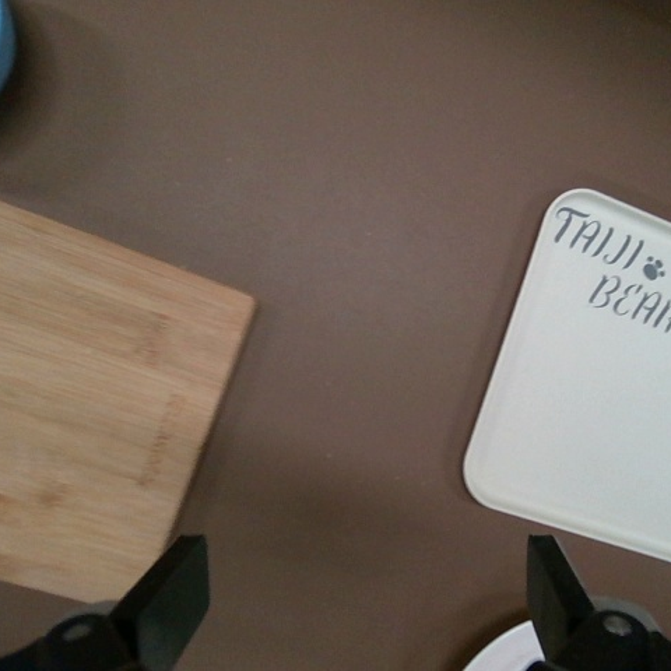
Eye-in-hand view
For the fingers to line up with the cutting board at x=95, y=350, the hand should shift two hundred two millimetres to the left.
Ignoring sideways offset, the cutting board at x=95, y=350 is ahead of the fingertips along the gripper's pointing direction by two hundred eleven millimetres.
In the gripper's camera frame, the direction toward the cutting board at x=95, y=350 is up.
